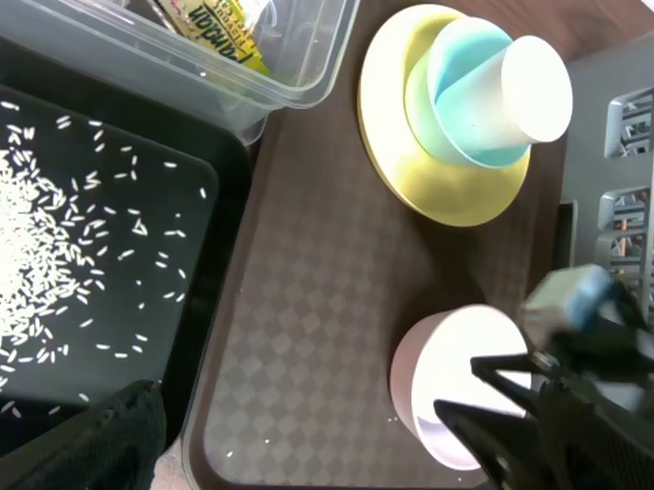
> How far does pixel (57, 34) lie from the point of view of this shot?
I'd say 200 mm.
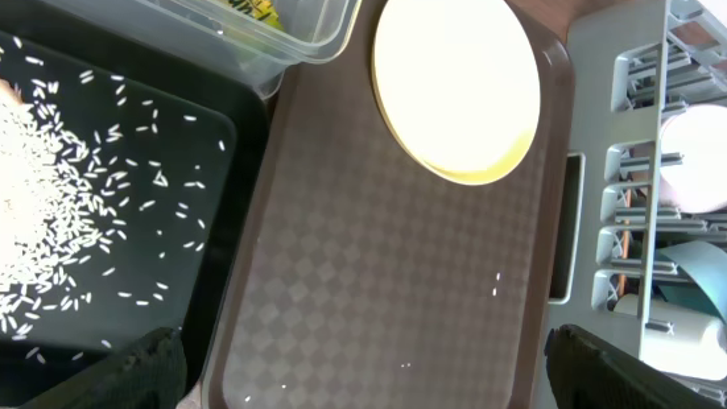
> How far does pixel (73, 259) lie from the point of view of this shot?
I'd say 240 mm.
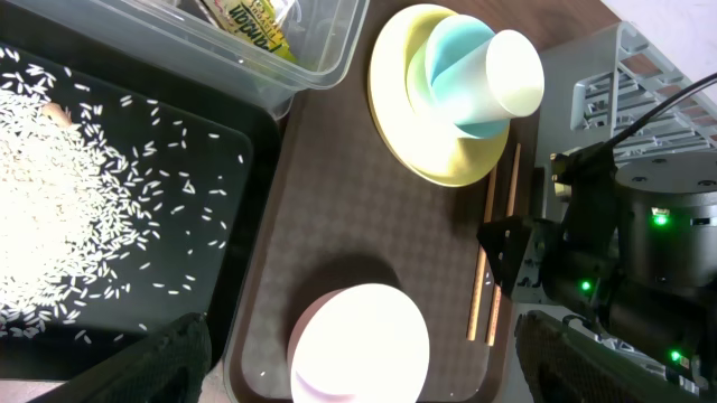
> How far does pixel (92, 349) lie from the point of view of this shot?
I'd say 230 mm.
